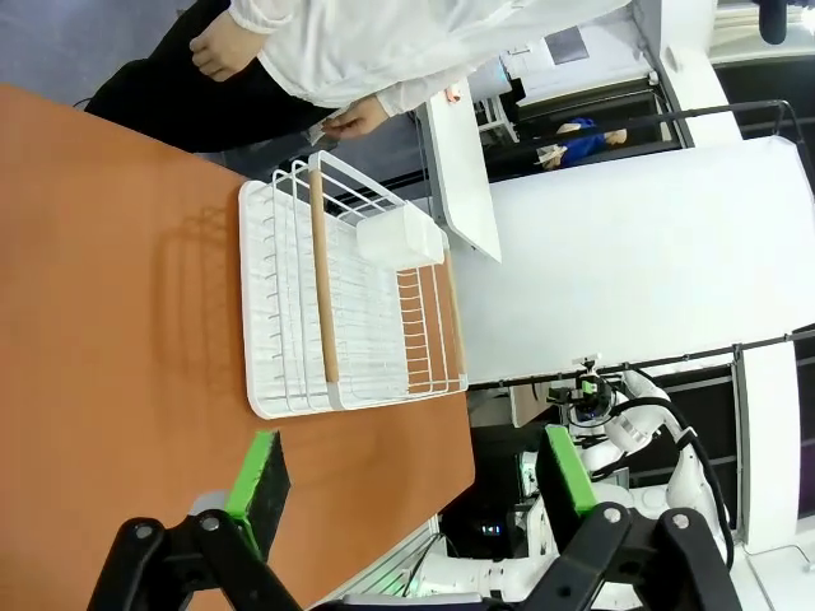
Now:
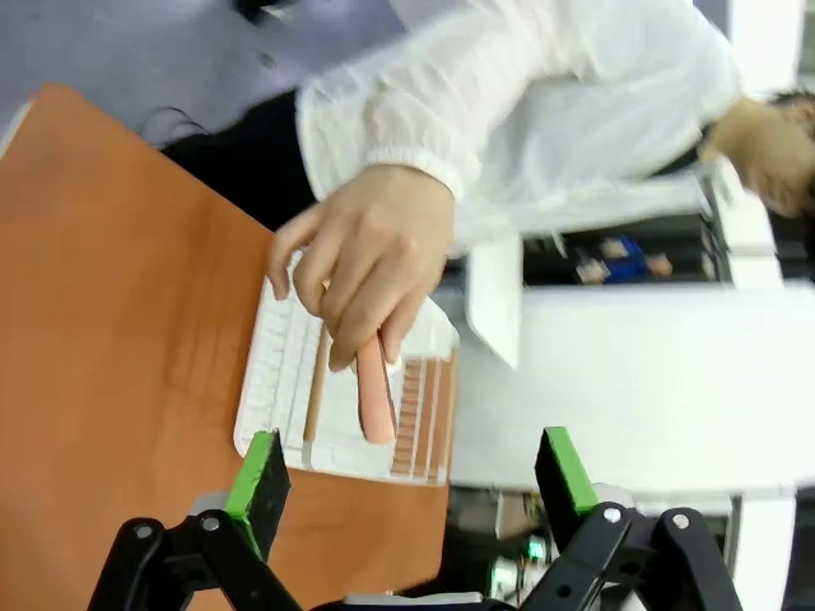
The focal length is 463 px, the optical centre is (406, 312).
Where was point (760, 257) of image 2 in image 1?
[718, 115]
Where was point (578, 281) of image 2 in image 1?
[540, 167]
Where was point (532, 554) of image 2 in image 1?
hidden
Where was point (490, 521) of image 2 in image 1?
[504, 412]
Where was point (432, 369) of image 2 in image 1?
[428, 275]
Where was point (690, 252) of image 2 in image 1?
[646, 120]
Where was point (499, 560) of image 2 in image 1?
[525, 455]
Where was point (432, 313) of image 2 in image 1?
[417, 218]
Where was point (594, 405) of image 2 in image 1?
[585, 283]
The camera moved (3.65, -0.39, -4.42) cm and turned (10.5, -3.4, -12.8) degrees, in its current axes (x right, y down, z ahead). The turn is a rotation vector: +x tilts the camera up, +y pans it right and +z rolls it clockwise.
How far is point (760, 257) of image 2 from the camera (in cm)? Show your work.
Same point in image 1: (718, 115)
Lens distortion: too large to triangulate
Depth by eye ≈ 336.1 cm
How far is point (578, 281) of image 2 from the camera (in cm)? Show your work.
Same point in image 1: (540, 167)
Lens distortion: too large to triangulate
Depth by eye ≈ 295.1 cm
